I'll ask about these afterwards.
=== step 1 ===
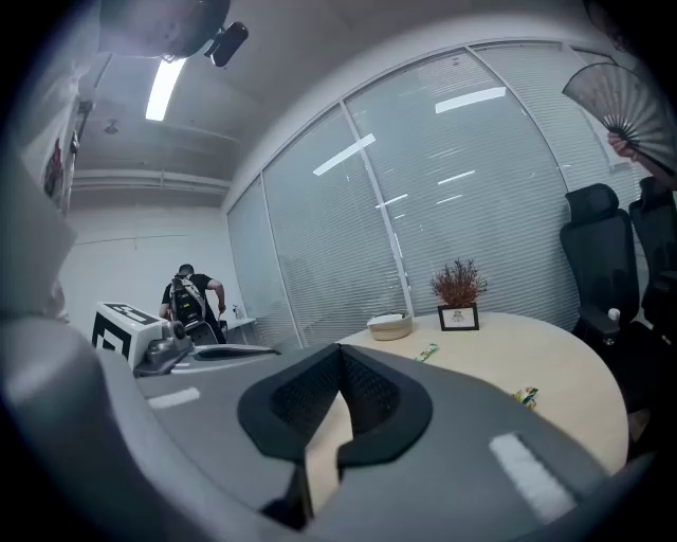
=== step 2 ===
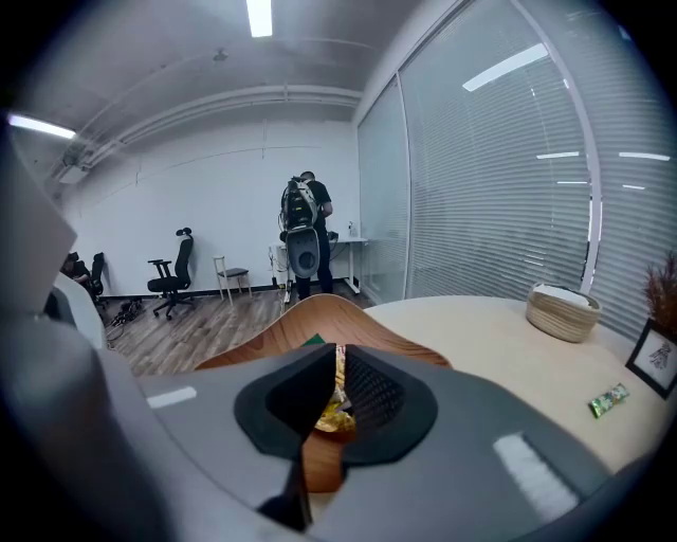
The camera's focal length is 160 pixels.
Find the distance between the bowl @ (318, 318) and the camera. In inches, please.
10.1
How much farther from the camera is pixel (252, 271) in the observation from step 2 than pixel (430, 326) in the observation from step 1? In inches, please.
58.2
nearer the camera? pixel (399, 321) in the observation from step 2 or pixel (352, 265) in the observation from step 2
pixel (399, 321) in the observation from step 2
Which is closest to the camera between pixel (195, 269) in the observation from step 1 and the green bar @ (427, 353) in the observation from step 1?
green bar @ (427, 353) in the observation from step 1
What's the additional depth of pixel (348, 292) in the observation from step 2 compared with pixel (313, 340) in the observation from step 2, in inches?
75.6
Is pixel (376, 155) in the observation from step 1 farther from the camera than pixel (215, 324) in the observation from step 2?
no
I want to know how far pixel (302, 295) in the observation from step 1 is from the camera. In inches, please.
54.4
